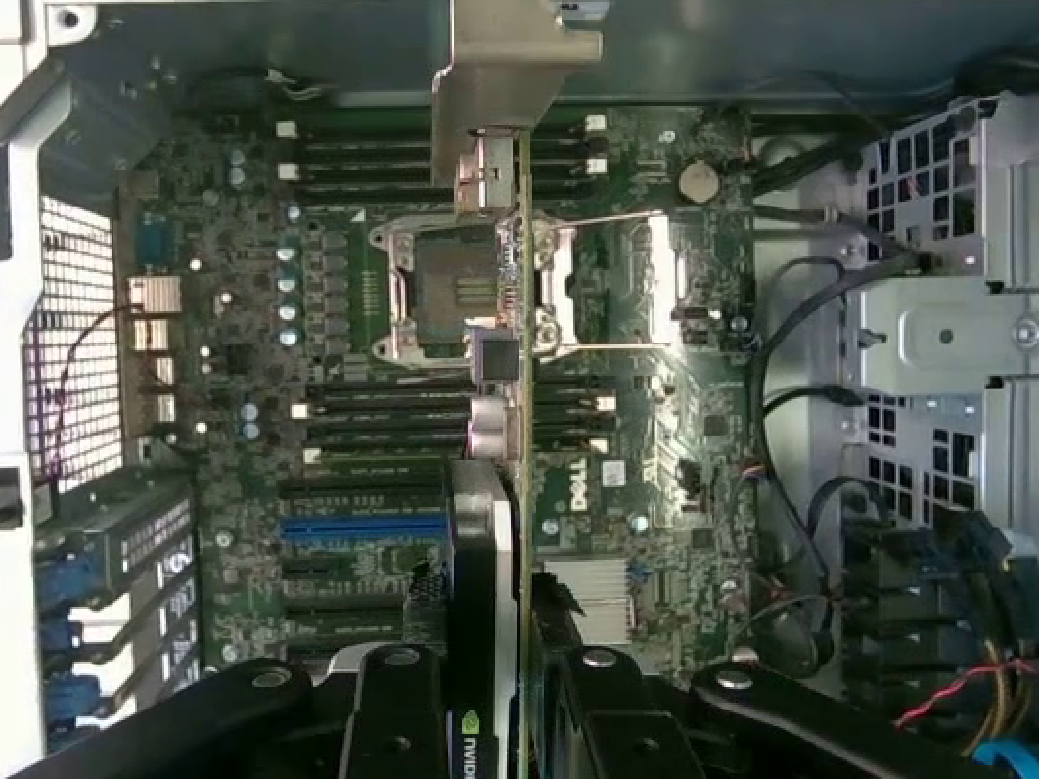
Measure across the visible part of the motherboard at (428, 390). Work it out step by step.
Physical size ≈ 30.0 cm
Endpoints: (139, 387), (744, 394)
Size in the image = sqrt((744 - 139)^2 + (394 - 387)^2) = 605 px
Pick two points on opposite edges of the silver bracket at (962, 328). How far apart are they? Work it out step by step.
Physical size ≈ 4.8 cm
Endpoints: (960, 277), (966, 392)
Size in the image = sqrt((966 - 960)^2 + (392 - 277)^2) = 115 px
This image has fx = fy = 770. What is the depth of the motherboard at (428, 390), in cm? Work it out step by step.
Depth = focal length * physical size / size in the image = 770 * 30.0 / 605 = 38.2 cm
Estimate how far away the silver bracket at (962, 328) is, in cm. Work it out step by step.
Depth = focal length * physical size / size in the image = 770 * 4.8 / 115 = 32.1 cm
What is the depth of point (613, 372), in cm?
39.0
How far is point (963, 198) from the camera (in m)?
0.33
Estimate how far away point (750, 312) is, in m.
0.39
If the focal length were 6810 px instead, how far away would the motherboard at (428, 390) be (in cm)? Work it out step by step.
Depth = focal length * physical size / size in the image = 6810 * 30.0 / 605 = 337.7 cm
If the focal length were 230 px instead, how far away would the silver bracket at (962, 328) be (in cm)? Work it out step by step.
Depth = focal length * physical size / size in the image = 230 * 4.8 / 115 = 9.6 cm
